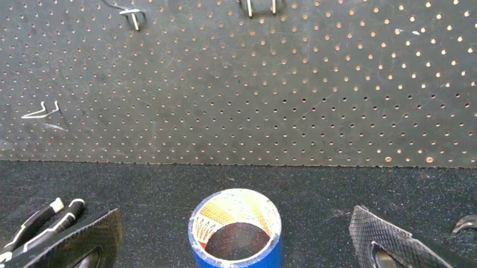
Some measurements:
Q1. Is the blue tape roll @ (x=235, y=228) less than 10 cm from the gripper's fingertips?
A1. no

